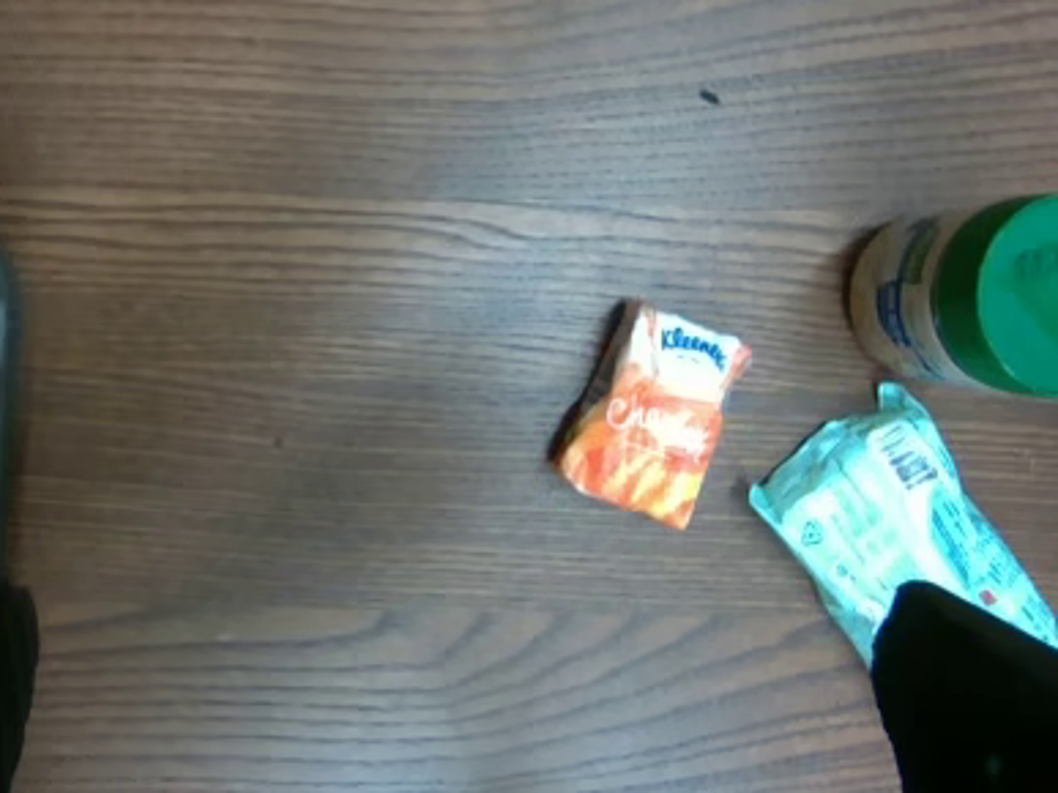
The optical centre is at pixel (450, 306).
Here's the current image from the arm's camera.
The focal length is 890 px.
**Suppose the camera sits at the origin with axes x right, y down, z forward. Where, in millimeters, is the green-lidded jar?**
(177, -4, 276)

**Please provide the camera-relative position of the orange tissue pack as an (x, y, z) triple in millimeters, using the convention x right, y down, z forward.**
(72, 46, 326)

